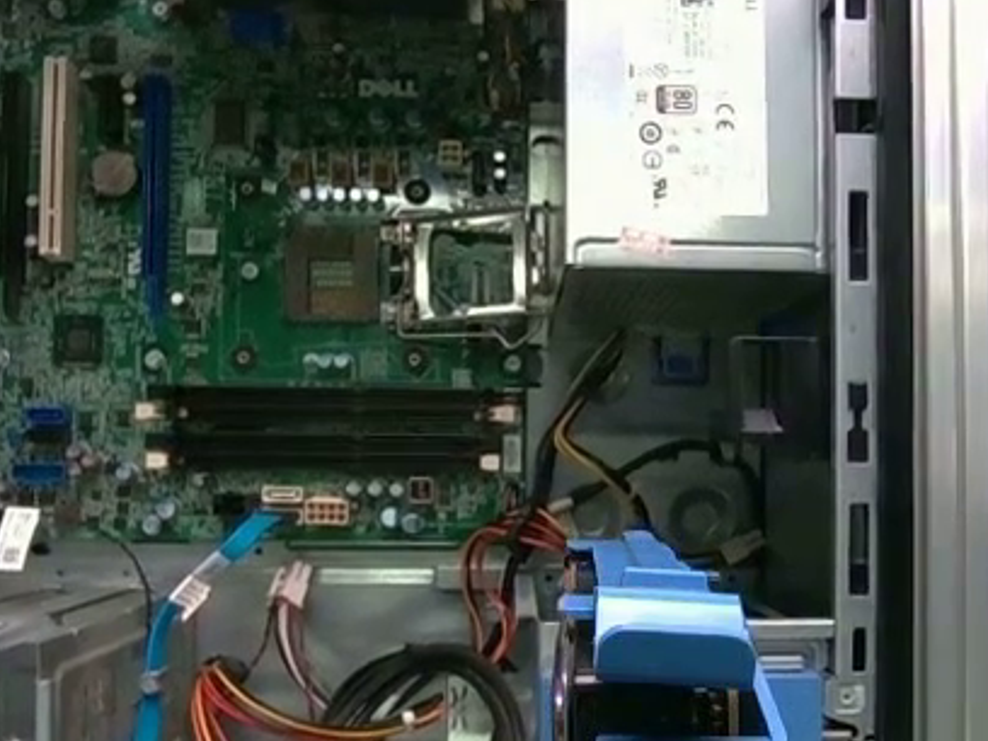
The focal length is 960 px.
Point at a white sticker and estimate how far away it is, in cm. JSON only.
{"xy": [13, 541], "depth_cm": 35.7}
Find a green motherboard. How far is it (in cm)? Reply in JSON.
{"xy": [202, 352], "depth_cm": 42.2}
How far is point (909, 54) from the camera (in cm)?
28.0
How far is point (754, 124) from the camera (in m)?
0.29
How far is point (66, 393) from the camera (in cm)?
41.8
